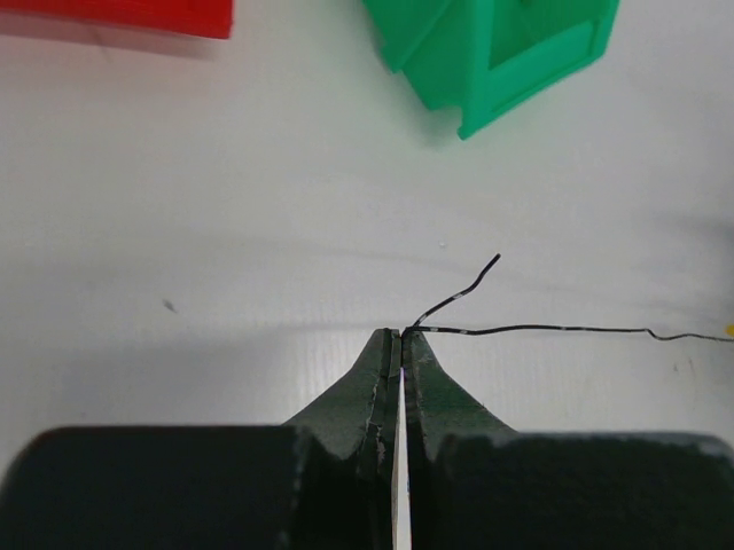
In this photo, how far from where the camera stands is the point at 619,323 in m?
0.292

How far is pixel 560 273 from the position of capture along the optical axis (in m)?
0.282

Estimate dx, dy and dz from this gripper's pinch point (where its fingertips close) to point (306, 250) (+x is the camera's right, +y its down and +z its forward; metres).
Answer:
(-0.038, -0.031, 0.085)

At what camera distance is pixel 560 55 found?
0.258m

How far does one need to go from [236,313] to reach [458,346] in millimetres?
109

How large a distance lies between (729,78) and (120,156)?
0.439 meters

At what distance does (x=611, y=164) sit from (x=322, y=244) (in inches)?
7.98

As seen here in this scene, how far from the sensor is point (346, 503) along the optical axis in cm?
5.0

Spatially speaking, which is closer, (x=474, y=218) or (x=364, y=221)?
(x=364, y=221)

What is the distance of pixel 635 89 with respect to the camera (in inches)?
13.06

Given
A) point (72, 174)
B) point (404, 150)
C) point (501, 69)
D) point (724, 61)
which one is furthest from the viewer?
point (724, 61)

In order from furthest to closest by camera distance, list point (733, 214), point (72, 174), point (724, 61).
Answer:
point (724, 61) → point (733, 214) → point (72, 174)

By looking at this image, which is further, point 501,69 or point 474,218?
point 474,218

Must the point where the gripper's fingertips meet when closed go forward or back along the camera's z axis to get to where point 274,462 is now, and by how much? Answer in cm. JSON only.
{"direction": "back", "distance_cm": 11.6}

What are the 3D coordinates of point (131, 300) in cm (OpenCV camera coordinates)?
(-9.3, 1.0, 20.6)

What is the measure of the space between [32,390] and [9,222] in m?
0.063

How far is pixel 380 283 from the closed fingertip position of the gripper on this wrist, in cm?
9.6

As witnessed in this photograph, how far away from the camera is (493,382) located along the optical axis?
0.837ft

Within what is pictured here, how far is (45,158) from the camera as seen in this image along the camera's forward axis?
20.4 centimetres

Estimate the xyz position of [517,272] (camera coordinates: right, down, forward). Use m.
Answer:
(0.084, -0.002, 0.272)

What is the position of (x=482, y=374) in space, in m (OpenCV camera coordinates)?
(0.060, 0.051, 0.254)

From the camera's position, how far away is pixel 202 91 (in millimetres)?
229

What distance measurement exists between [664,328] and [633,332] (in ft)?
0.094

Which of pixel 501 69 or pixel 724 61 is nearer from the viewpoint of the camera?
pixel 501 69

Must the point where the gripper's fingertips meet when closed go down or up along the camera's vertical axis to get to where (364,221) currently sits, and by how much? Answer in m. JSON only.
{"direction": "up", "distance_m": 0.046}

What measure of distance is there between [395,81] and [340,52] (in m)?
0.032

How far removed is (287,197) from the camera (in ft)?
0.769
